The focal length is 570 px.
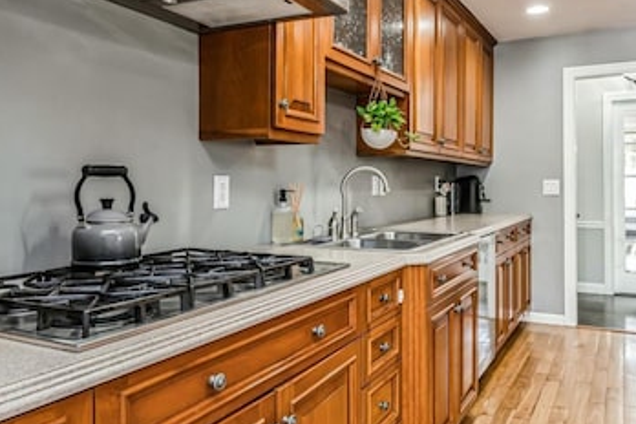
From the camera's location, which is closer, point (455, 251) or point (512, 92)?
point (455, 251)

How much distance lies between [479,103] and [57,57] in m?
3.35

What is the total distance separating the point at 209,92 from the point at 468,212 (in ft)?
10.2

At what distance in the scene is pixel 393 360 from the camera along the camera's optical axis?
6.62 feet

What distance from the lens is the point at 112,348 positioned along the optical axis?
38.6 inches

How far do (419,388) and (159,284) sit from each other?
122 cm

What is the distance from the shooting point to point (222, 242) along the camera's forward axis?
218 centimetres

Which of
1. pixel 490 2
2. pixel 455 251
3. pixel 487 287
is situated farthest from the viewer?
pixel 490 2

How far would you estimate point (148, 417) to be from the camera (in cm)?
103

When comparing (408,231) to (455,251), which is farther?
(408,231)

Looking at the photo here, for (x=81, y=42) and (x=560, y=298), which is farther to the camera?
(x=560, y=298)

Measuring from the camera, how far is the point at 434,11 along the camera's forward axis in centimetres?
335

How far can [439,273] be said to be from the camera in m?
2.27

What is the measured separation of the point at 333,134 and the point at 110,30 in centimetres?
135

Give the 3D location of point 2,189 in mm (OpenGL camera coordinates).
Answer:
(-767, 58, -1487)

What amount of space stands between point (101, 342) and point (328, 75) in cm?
173

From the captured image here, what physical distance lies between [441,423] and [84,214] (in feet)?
5.17

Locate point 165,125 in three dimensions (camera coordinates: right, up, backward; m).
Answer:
(-0.50, 0.29, -1.94)

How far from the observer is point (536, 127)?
458 cm

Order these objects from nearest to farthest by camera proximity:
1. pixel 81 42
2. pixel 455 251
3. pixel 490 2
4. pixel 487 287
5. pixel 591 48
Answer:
1. pixel 81 42
2. pixel 455 251
3. pixel 487 287
4. pixel 490 2
5. pixel 591 48

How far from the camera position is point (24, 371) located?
34.3 inches

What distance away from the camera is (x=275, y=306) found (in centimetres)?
132

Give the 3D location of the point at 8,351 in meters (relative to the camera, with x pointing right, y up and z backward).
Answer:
(-0.49, -0.22, -0.97)
